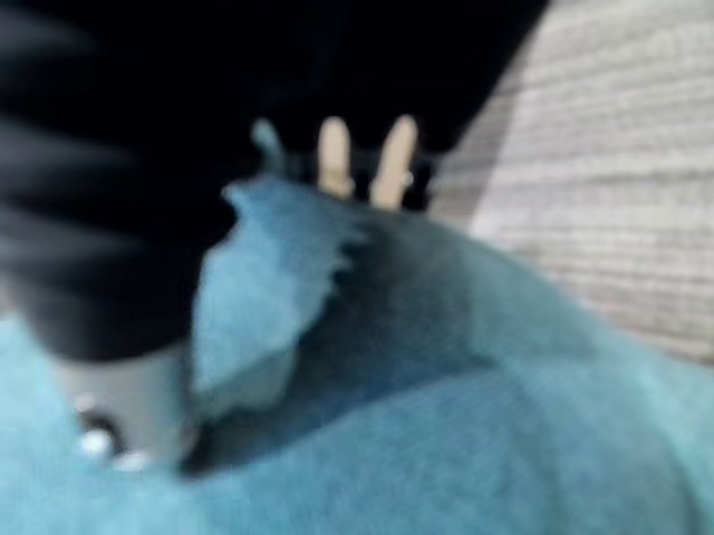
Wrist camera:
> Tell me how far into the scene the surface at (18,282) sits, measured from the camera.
0.061 m from the camera.
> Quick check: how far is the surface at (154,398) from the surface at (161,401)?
About 0.003 m apart.
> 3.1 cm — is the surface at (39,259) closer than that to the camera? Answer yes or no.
no
